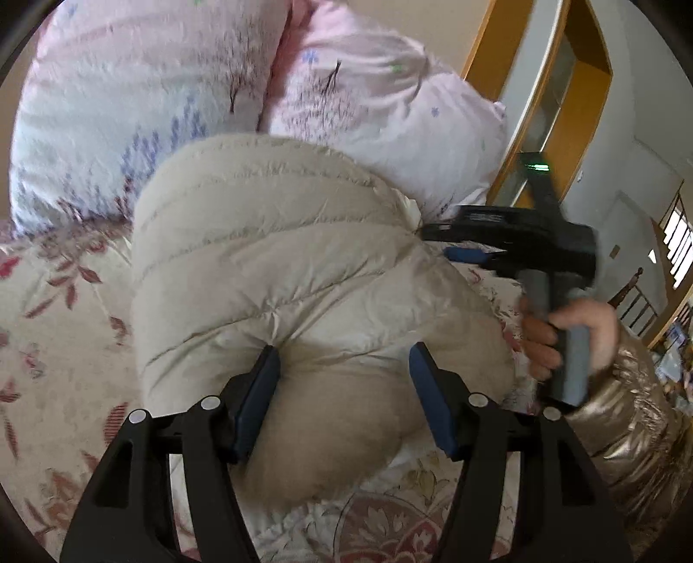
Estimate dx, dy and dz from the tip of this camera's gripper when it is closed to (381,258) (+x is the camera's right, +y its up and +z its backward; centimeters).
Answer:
(1.9, 4.7, -0.9)

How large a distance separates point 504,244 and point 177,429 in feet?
0.638

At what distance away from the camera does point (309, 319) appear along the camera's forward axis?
115 mm

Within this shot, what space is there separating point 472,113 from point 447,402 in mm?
519

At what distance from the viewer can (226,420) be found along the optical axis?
2.63 inches

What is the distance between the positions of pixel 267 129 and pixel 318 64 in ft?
0.374

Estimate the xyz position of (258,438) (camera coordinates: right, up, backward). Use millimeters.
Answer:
(-30, -55, -79)

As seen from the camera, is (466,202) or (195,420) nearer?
(195,420)

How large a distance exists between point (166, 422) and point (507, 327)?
370 millimetres

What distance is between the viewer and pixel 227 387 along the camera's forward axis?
7.9 centimetres

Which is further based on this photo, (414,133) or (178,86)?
(414,133)

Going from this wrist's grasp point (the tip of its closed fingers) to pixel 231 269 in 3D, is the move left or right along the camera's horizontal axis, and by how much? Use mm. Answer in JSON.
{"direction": "left", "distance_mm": 49}

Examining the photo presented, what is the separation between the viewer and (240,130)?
0.868ft

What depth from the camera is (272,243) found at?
123mm

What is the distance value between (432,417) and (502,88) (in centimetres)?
84.4

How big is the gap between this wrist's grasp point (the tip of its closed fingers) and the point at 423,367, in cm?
4.6

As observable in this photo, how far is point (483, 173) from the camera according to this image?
457 millimetres

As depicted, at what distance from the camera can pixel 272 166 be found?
15.1cm

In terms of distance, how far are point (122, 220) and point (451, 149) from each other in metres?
0.495

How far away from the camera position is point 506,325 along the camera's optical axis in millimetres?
311

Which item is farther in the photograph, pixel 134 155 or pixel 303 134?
pixel 303 134

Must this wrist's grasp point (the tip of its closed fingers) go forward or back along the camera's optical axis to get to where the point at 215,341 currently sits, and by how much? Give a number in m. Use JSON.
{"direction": "back", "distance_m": 0.037}

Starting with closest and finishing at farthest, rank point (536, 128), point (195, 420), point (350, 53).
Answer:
1. point (195, 420)
2. point (350, 53)
3. point (536, 128)

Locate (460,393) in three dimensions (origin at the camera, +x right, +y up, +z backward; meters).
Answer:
(0.037, -0.036, -0.076)

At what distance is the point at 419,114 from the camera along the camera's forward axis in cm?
35.1

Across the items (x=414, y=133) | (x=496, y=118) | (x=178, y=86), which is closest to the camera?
(x=178, y=86)

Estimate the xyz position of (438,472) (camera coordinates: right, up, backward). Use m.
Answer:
(0.069, -0.140, -0.152)
